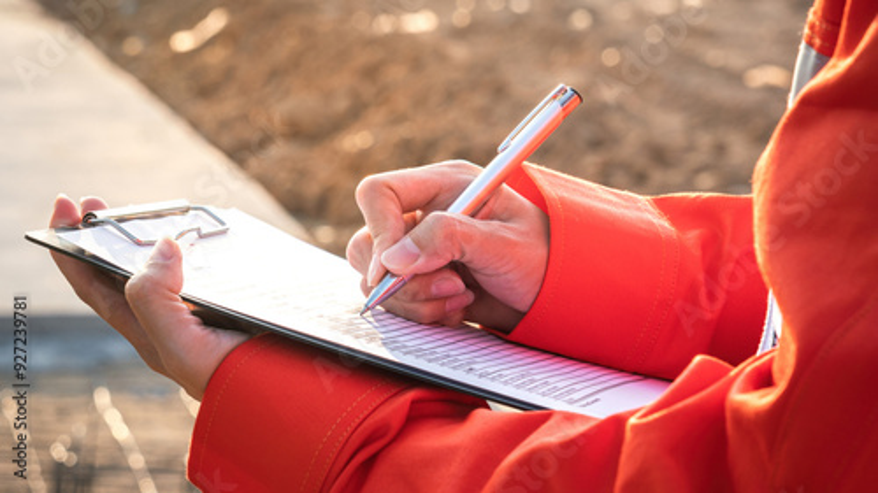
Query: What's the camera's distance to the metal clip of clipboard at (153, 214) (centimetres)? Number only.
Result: 81.5
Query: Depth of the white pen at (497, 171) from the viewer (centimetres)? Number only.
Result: 77.1
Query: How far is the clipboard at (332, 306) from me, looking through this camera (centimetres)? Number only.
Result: 75.5
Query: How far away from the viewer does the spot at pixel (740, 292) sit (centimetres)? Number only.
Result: 76.5
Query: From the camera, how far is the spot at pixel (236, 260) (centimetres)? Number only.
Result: 79.5
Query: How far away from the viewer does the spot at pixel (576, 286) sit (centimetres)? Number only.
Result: 75.1
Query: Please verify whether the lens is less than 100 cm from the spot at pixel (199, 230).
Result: Yes
